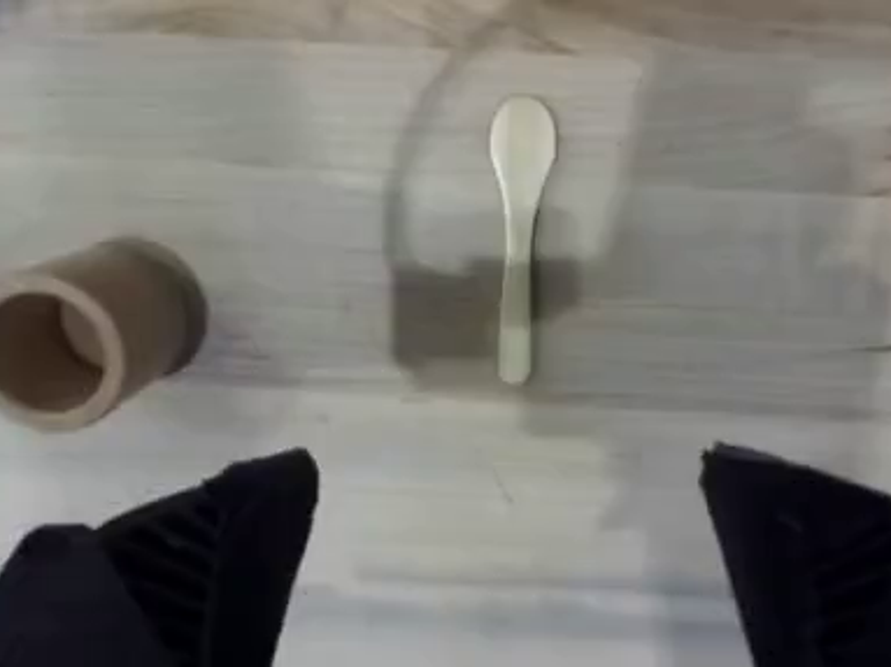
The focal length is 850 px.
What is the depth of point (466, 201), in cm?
33.1
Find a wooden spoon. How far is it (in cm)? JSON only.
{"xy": [522, 142], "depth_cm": 32.1}
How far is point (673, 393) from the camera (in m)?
0.35
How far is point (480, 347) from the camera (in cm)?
35.0
